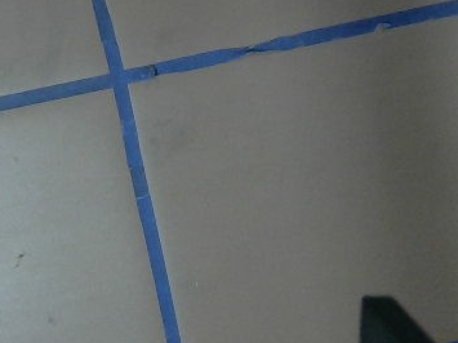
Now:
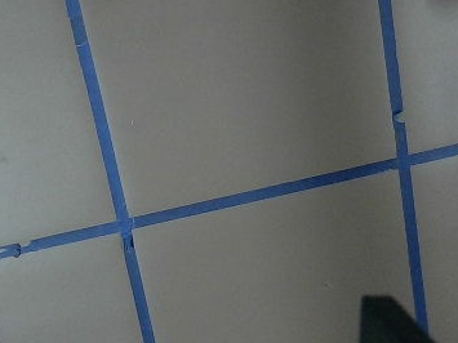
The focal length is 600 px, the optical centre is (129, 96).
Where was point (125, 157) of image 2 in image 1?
[188, 323]
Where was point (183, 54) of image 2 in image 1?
[257, 211]
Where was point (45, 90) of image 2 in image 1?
[100, 247]
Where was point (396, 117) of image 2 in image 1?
out of view
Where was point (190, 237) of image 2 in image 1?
out of view
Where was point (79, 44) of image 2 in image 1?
[139, 197]
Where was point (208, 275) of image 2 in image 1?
out of view
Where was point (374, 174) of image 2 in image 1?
out of view
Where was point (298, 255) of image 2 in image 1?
out of view
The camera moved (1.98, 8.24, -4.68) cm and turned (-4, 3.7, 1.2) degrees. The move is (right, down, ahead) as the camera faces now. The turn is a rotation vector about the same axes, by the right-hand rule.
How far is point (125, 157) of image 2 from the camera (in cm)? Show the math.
Match in image 1: (188, 323)
Lens distortion: small
Corrected for the turn = (188, 323) rotated by (4, -3.7, -1.2) degrees = (152, 275)
Parallax in y = 275 - 157 = 118 px
Pixels from centre = 275 - 96 = 179 px
Depth = (focal length * move down - pixels from centre * move ahead) / parallax = (600 * 8.24 - 179 * (-4.68)) / 118 = (4944 - (-837.72)) / 118 = 5781.72 / 118 = 49.0 cm
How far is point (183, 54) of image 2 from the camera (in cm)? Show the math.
Match in image 1: (257, 211)
Lens distortion: small
Corrected for the turn = (257, 211) rotated by (4, -3.7, -1.2) degrees = (218, 165)
Parallax in y = 165 - 54 = 111 px
Pixels from centre = 165 - 96 = 69 px
Depth = (focal length * move down - pixels from centre * move ahead) / parallax = (600 * 8.24 - 69 * (-4.68)) / 111 = (4944 - (-322.92)) / 111 = 5266.92 / 111 = 47.4 cm
